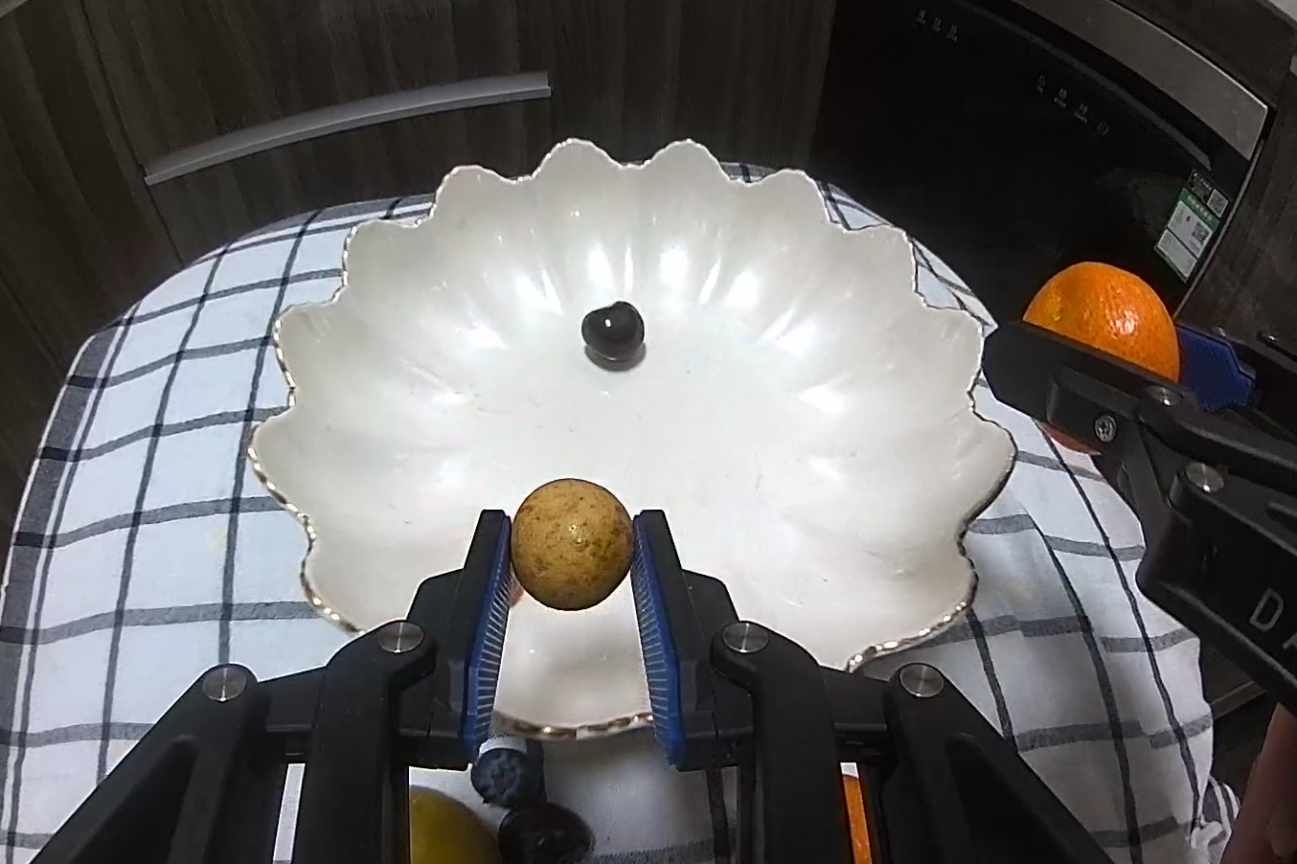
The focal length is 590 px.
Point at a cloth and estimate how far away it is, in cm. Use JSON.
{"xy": [154, 562], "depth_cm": 20.8}
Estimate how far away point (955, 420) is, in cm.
19.1
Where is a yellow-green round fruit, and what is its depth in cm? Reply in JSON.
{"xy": [569, 549], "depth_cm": 10.4}
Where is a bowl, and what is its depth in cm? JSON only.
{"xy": [814, 450], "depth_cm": 23.7}
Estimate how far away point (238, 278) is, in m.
0.339
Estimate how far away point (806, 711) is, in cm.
6.1
